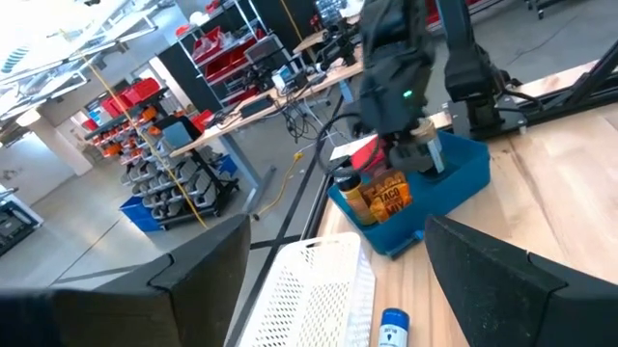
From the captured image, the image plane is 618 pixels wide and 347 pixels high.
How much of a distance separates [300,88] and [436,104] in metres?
1.364

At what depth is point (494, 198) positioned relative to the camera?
1.633 ft

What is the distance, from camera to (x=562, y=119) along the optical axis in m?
0.563

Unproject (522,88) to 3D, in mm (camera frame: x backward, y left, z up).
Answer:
(-701, -478, 200)

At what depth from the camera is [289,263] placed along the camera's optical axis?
51.7 centimetres

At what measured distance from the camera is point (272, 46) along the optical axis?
3513mm

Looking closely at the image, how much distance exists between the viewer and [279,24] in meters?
4.237

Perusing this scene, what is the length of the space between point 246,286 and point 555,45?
9.823ft

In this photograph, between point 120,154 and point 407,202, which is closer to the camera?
point 407,202

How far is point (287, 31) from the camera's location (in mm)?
4253

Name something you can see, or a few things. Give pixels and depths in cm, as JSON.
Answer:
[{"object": "bottle", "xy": [350, 192], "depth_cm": 52.2}, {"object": "orange-brown packet", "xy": [391, 196], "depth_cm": 51.0}]

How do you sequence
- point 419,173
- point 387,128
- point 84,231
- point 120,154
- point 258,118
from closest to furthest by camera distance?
point 387,128 < point 419,173 < point 258,118 < point 120,154 < point 84,231

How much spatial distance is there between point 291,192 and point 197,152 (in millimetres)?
988

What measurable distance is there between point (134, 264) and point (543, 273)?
11.619 feet

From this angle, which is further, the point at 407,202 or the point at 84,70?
the point at 84,70

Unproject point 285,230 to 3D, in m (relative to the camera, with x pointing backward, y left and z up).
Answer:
(-2.315, 0.194, -0.405)

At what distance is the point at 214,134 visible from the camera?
93.59 inches

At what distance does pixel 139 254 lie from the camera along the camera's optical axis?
10.351ft
